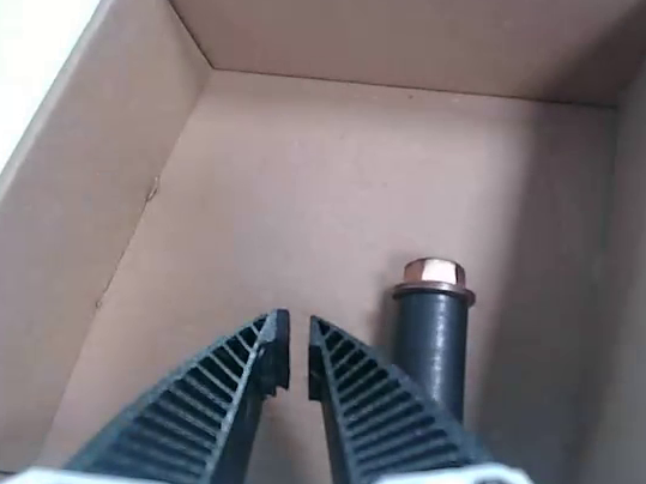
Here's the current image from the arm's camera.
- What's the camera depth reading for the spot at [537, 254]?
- 0.17 m
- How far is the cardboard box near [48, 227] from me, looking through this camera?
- 0.16 m
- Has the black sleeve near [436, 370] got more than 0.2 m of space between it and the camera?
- No
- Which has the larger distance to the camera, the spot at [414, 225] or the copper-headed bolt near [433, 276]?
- The spot at [414, 225]
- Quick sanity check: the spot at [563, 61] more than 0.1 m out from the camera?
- Yes
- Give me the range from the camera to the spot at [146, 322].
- 0.19 m
